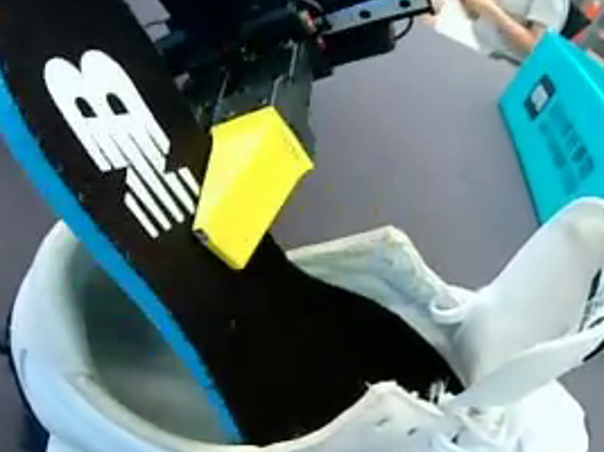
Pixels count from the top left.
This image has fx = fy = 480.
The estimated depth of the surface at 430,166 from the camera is 44.0 centimetres.
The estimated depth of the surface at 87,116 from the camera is 8.8 centimetres.
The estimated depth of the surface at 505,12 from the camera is 170.1 centimetres.
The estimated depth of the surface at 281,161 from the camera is 13.1 centimetres.
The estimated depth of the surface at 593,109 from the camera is 40.8 centimetres.
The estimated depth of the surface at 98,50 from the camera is 9.6 centimetres.
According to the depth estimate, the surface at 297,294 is 14.3 centimetres from the camera.
